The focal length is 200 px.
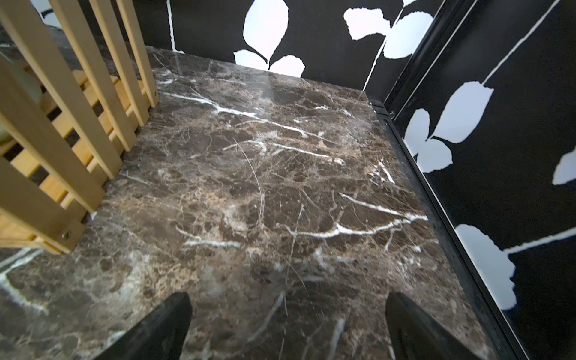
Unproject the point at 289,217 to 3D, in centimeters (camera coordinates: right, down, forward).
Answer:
(0.4, 3.3, 21.4)

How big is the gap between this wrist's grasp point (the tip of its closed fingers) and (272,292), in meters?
0.082

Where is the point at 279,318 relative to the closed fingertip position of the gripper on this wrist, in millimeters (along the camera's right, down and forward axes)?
(-5, 47, 64)

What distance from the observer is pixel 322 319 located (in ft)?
0.540

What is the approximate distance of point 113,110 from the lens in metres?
0.192

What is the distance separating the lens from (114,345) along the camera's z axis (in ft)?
0.208

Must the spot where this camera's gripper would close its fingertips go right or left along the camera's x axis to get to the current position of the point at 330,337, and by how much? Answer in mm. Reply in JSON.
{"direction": "right", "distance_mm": 35}

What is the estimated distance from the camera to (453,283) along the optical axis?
0.681 feet

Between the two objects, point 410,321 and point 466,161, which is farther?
point 466,161

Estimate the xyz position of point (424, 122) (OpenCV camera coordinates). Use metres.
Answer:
(0.271, -0.114, 0.394)

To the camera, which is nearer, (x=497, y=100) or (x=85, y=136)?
(x=85, y=136)

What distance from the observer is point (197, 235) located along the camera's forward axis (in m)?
0.184

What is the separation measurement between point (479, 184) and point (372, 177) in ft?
0.531

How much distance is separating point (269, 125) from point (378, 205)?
0.596 ft

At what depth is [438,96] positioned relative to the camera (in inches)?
14.47

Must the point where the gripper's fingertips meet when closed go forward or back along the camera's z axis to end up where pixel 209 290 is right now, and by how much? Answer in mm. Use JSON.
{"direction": "forward", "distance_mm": 65}

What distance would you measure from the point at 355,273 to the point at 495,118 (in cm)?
29.2

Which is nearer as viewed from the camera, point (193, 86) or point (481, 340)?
point (481, 340)

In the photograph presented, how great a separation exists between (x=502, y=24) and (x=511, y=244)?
280mm

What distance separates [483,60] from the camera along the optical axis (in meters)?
0.300

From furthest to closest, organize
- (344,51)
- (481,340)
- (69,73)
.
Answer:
1. (344,51)
2. (481,340)
3. (69,73)

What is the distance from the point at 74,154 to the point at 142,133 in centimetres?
9.6

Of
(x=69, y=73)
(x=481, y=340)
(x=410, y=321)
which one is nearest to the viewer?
(x=410, y=321)

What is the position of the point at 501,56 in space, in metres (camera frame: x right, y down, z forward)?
(0.298, -0.165, 0.278)

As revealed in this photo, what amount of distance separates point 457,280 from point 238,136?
0.294 meters

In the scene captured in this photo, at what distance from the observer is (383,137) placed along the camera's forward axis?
0.343 meters

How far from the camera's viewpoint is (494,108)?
0.281m
